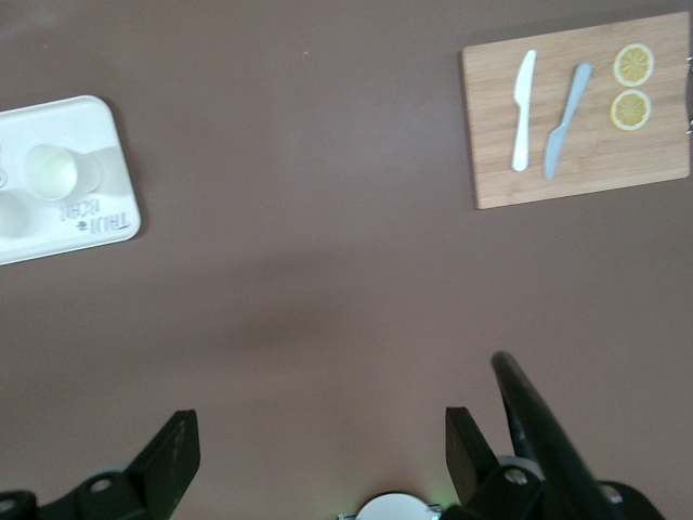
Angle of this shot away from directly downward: 10 deg
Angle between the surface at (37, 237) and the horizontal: 2 deg
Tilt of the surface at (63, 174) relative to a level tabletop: 1 deg
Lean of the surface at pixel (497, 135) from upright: 89 deg
